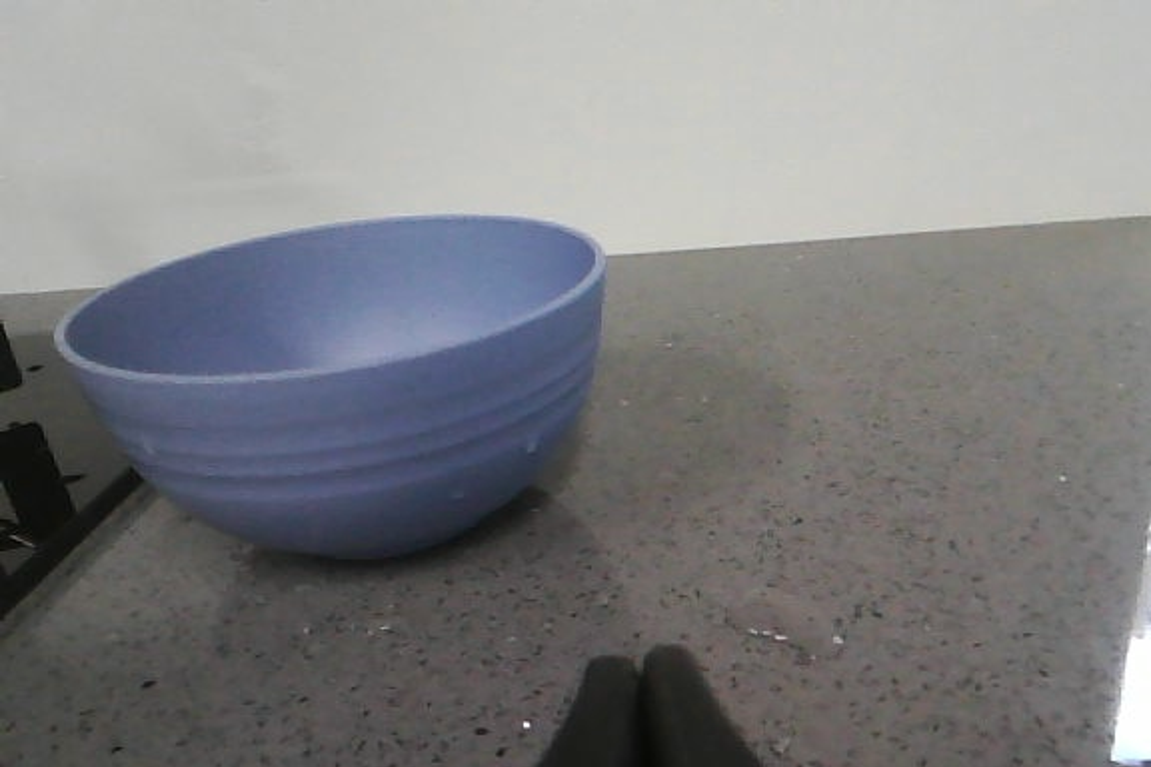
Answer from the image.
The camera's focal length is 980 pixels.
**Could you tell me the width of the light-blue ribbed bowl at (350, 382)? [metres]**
0.122m.

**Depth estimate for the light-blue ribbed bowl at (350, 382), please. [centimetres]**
21.8cm.

